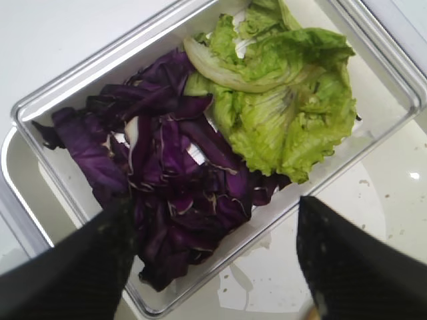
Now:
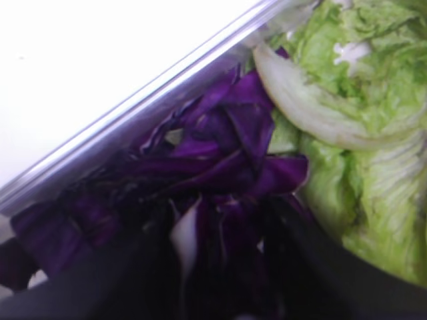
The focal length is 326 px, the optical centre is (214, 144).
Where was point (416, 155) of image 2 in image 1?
[281, 99]
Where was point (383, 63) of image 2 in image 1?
[258, 47]
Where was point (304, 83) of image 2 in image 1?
[211, 56]
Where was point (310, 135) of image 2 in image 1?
[212, 81]
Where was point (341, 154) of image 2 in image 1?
[229, 91]
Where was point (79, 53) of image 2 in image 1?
[93, 47]
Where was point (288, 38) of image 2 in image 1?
[207, 37]
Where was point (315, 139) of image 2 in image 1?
[214, 83]
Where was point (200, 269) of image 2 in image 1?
[147, 145]
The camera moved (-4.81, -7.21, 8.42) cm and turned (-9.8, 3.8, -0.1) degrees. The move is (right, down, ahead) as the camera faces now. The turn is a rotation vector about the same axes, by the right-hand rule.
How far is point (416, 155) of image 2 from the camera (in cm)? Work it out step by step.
In image 1: (281, 99)
Lens distortion: small
Corrected for the turn = (281, 99) rotated by (9.8, -3.8, 0.1) degrees = (261, 41)
Shift in x = 261 - 416 = -155 px
Pixels from centre = 261 - 214 = 47 px
Depth = (focal length * move right - pixels from centre * move ahead) / shift = (326 * (-4.81) - 47 * 8.42) / (-155) = (-1568.06 - 395.74) / (-155) = -1963.8 / (-155) = 12.7 cm
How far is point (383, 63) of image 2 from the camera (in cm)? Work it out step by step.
In image 1: (258, 47)
Lens distortion: small
Corrected for the turn = (258, 47) rotated by (9.8, -3.8, 0.1) degrees = (239, -17)
Shift in x = 239 - 383 = -144 px
Pixels from centre = 239 - 214 = 25 px
Depth = (focal length * move right - pixels from centre * move ahead) / shift = (326 * (-4.81) - 25 * 8.42) / (-144) = (-1568.06 - 210.5) / (-144) = -1778.56 / (-144) = 12.4 cm
